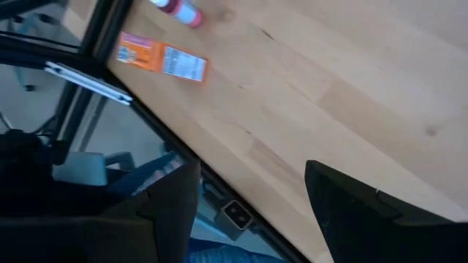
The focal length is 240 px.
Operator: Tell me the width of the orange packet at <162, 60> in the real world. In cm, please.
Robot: 3.9 cm.
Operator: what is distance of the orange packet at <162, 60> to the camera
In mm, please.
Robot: 313 mm.
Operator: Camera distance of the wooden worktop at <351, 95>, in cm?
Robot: 31.6 cm.
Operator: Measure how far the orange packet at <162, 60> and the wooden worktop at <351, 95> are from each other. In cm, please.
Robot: 25.5 cm.
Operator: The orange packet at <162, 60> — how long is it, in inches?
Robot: 5.1 in.
